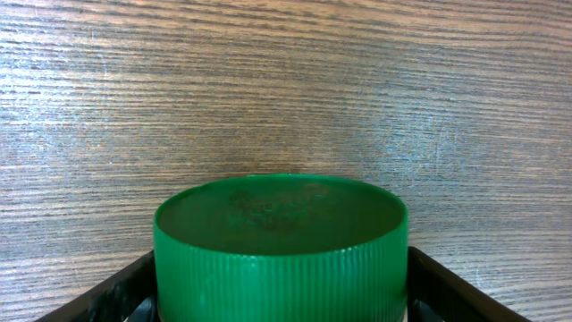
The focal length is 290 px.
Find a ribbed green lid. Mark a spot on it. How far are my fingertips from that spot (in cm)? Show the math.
Where the fingertips would meet: at (283, 264), depth ~ 9.5 cm
Ribbed green lid: at (287, 271), depth ~ 5.7 cm
Ahead = object depth - fingertip depth = 5.7 - 9.5 = -3.8 cm
Right of the fingertips ~ 0.1 cm
Down from the fingertips ~ -1.2 cm
Straight-line distance = sqrt(ahead**2 + right**2 + down**2) = sqrt((-3.8)**2 + 0.1**2 + (-1.2)**2) = 4.0 cm
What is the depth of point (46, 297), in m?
0.104
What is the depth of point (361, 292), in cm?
6.3
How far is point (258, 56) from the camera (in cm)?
10.7
